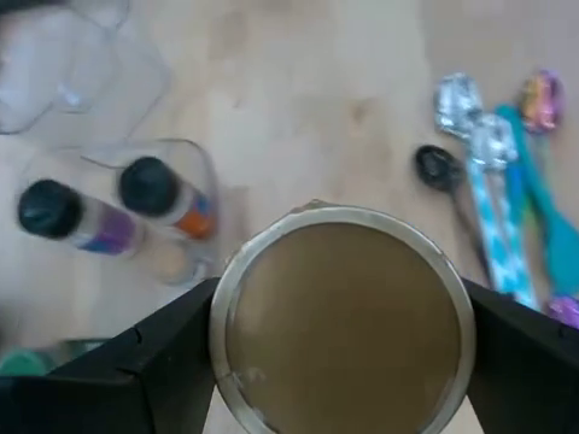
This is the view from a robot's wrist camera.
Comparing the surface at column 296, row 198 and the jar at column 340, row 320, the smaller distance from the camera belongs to the jar at column 340, row 320.
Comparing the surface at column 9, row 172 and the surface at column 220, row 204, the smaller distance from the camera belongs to the surface at column 220, row 204.
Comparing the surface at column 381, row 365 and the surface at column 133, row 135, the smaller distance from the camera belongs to the surface at column 381, row 365.
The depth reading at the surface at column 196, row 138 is 41.7cm.
